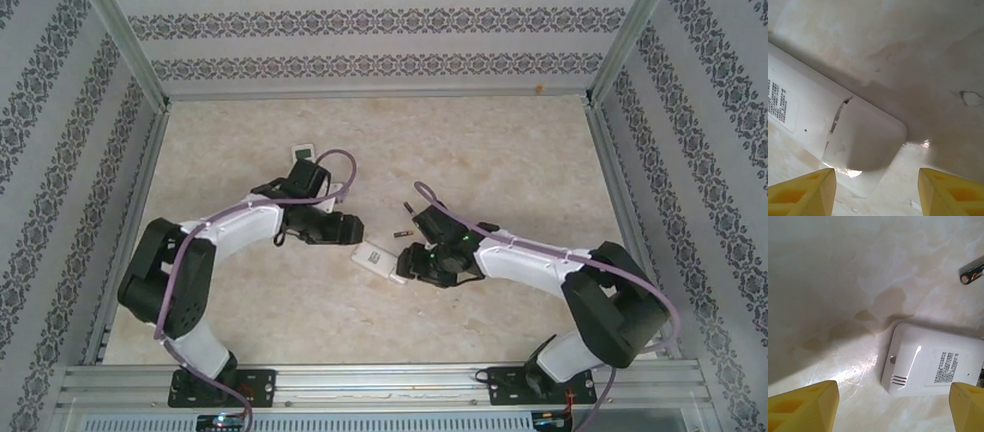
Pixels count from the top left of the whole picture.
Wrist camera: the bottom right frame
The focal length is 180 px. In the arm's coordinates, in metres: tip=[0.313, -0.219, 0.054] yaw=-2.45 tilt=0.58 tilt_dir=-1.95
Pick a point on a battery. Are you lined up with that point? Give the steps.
Battery: at (980, 269)
Spot straight below the gripper: (866, 364)
Offset right in the picture ≈ 0.098 m
Offset up in the picture ≈ 0.070 m
Picture right, in the arm's axes = (cos(yaw), sin(yaw)) = (cos(-2.45), sin(-2.45)) = (-0.770, -0.638)
Picture up, in the arm's axes = (-sin(yaw), cos(yaw)) = (0.638, -0.770)
Move = offset right * picture right + offset up * picture up = 0.098 * (-0.770, -0.638) + 0.070 * (0.638, -0.770) = (-0.031, -0.116) m
New position = tip + move = (0.313, -0.219) + (-0.031, -0.116) = (0.282, -0.335) m
Length of the move = sqrt((-0.031)^2 + (-0.116)^2) = 0.120 m
Lined up (within 0.02 m)? 0.120 >= 0.02, so no
